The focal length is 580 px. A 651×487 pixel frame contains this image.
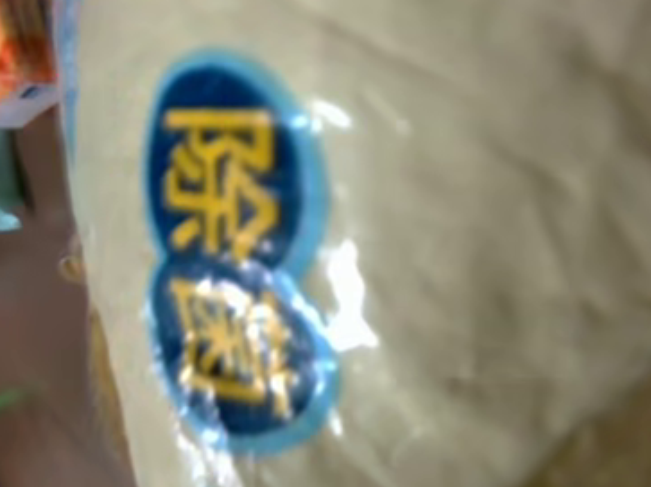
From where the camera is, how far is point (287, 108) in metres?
0.06

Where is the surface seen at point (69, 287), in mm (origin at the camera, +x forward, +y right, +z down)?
(243, -107, 18)

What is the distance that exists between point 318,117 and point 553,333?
0.105 feet

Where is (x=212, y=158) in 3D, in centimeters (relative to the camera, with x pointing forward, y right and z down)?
(6.7, -1.3, -1.0)

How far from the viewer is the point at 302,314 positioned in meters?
0.06

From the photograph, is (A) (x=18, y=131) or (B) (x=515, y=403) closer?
(B) (x=515, y=403)

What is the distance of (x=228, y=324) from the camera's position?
68mm

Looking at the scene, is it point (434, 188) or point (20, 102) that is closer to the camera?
point (434, 188)

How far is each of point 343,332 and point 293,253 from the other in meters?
0.01

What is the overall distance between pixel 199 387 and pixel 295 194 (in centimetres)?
2.7

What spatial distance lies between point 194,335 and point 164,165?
0.02m

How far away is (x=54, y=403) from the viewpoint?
11.41 inches

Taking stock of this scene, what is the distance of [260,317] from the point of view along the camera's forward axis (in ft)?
0.21

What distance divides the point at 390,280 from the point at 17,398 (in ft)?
1.14

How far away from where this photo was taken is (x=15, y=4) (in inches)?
7.01

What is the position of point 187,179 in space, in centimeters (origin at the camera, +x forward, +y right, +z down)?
(7.0, -1.6, -0.7)

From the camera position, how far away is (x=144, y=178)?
0.245ft

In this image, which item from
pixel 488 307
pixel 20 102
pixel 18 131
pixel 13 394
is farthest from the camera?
pixel 13 394

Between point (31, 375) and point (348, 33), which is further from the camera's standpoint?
point (31, 375)

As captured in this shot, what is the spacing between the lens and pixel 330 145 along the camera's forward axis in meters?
0.06

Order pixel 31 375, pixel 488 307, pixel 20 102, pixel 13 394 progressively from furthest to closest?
pixel 13 394 → pixel 31 375 → pixel 20 102 → pixel 488 307

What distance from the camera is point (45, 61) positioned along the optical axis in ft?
0.59
